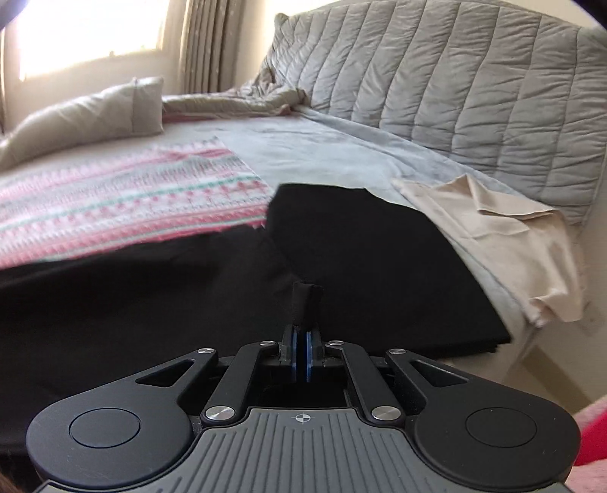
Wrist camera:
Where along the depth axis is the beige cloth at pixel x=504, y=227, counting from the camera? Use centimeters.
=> The depth is 40.1 centimetres.
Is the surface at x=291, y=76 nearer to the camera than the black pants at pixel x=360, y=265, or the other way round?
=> It's the black pants at pixel x=360, y=265.
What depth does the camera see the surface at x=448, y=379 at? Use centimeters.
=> I'd estimate 7.1 centimetres.
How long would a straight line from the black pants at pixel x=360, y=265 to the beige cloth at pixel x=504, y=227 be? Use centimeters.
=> Somewhere around 32.8 centimetres.
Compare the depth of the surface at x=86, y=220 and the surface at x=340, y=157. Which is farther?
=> Looks like the surface at x=340, y=157.
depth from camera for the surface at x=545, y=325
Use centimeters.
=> 24.2 centimetres or so.
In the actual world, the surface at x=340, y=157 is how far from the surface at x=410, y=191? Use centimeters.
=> roughly 22.9 centimetres
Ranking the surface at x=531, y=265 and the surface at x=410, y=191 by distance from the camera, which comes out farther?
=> Probably the surface at x=410, y=191.
